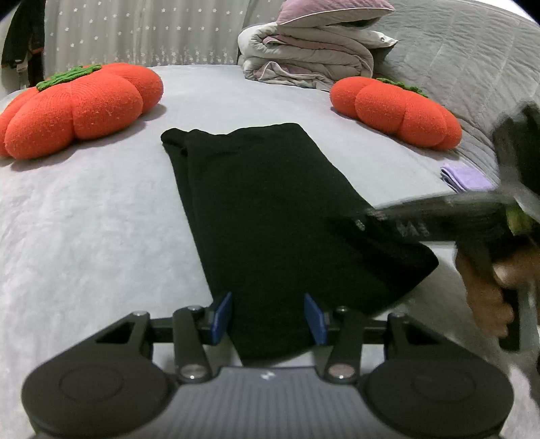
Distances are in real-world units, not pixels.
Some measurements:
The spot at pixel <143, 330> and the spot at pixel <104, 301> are 91 mm apart.
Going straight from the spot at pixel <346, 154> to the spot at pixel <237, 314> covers 333 mm.
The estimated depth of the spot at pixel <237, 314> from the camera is 145 mm.
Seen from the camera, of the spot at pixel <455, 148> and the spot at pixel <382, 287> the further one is the spot at pixel <455, 148>.
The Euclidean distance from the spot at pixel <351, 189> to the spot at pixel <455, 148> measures 590 mm.
